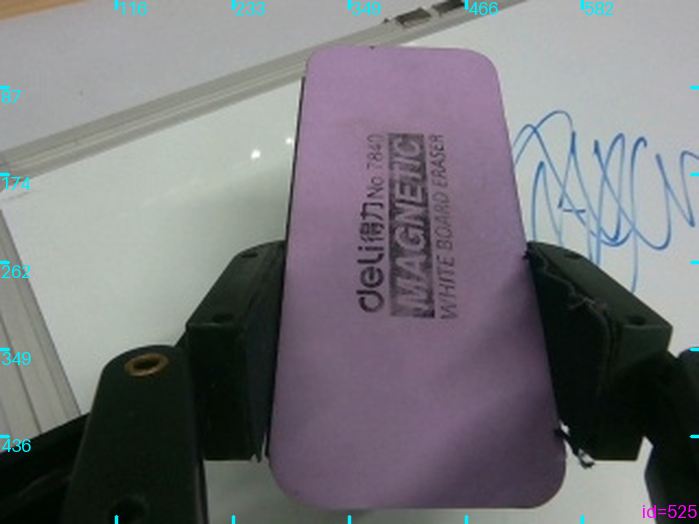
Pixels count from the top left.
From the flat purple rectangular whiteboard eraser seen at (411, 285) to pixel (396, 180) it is 2.3 centimeters.
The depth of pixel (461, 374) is 7.9 centimeters.
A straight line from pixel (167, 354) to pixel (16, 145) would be 18.8 centimeters long.
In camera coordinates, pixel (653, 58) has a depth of 25.5 centimeters.
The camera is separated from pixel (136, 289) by 16.3 centimeters.
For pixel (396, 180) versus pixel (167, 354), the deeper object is pixel (396, 180).
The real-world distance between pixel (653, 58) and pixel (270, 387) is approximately 28.6 centimeters.
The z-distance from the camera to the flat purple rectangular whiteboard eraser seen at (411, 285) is 8.6 centimeters.
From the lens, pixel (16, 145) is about 20.1 centimeters away.
